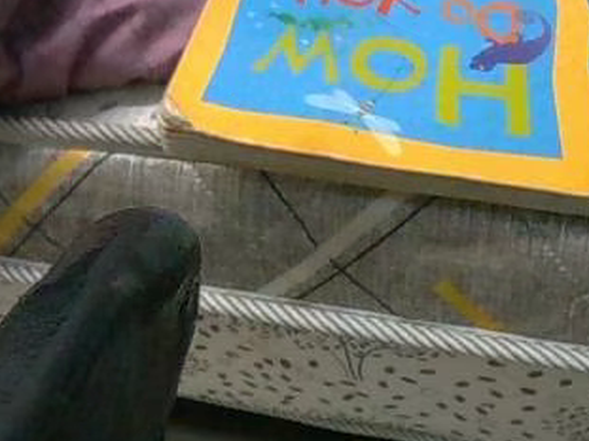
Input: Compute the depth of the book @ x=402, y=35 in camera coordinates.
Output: Maybe 12.4 in.
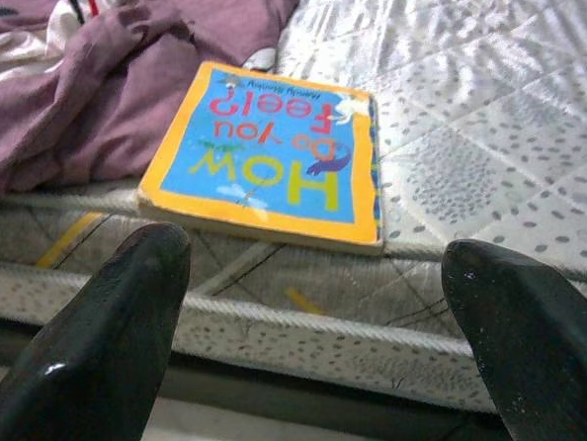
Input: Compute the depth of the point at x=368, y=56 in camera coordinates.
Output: Maybe 17.4 in.
